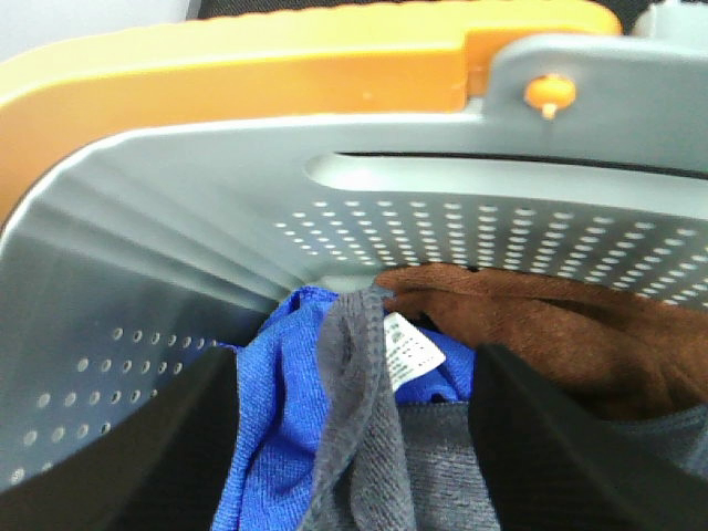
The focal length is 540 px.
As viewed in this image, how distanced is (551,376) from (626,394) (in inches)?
1.02

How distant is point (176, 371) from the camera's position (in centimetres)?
20.4

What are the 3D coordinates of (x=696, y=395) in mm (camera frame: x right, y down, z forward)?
(118, 53, 188)

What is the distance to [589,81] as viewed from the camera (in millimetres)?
89

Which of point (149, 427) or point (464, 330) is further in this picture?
point (464, 330)

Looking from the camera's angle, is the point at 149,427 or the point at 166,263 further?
the point at 166,263

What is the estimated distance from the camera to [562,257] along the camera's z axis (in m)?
0.182

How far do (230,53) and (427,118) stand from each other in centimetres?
3.9

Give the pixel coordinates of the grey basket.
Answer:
[167,221]

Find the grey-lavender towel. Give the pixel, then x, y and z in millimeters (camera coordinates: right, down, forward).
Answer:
[365, 466], at (4, 60, 147)

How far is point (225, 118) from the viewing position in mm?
119

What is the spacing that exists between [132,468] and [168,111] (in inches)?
2.90

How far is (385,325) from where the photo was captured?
165 millimetres

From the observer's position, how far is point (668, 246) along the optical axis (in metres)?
0.149

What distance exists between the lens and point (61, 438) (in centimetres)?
15.8

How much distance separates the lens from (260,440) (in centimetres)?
17.9

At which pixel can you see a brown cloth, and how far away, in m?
[553, 333], 0.204 m

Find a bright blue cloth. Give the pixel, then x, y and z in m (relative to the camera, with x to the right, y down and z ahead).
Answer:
(278,410), at (-0.025, 0.058, 0.187)

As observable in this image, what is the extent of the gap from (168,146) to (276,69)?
4.3 cm

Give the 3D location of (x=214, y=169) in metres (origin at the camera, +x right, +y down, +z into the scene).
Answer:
(-0.036, -0.019, 0.142)

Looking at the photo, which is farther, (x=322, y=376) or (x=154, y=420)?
(x=322, y=376)
